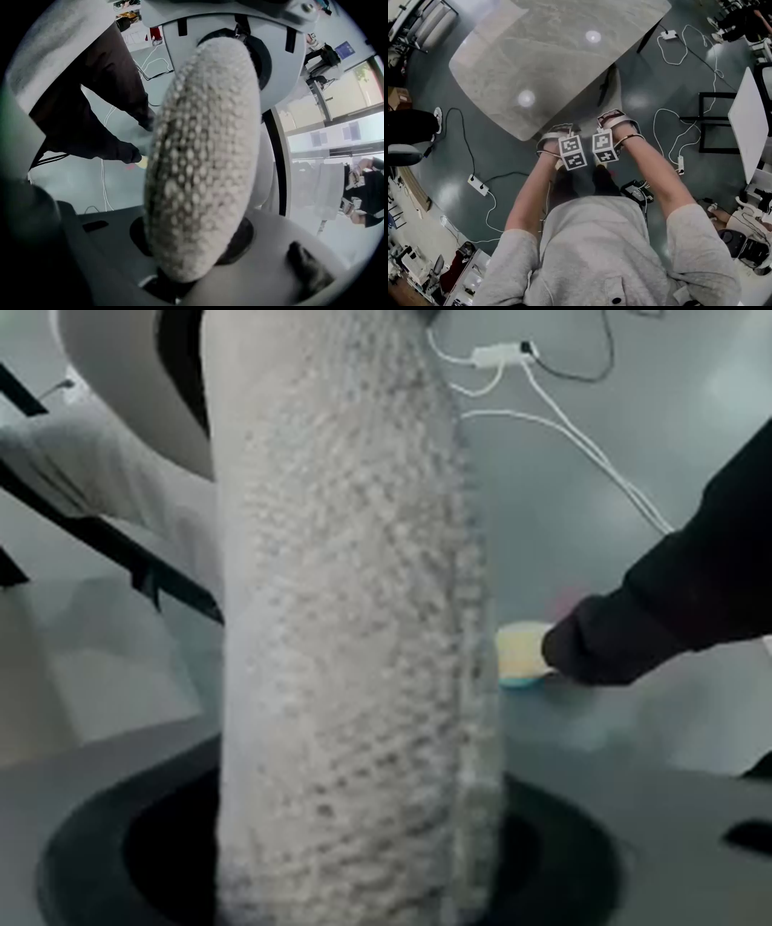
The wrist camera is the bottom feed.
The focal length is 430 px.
Q1. Depth estimate for the point at <617, 564>, please.
A1. I'd say 96.2 centimetres.

Q2. Depth estimate for the point at <562, 570>, please.
A2. I'd say 96.0 centimetres.

Q3. Depth estimate for the point at <551, 460>, please.
A3. I'd say 105.0 centimetres.

Q4. Depth estimate for the point at <658, 487>, please.
A4. I'd say 102.0 centimetres.

Q5. Depth estimate for the point at <609, 562>, please.
A5. I'd say 96.5 centimetres.

Q6. Depth estimate for the point at <664, 481>, please.
A6. I'd say 102.7 centimetres.

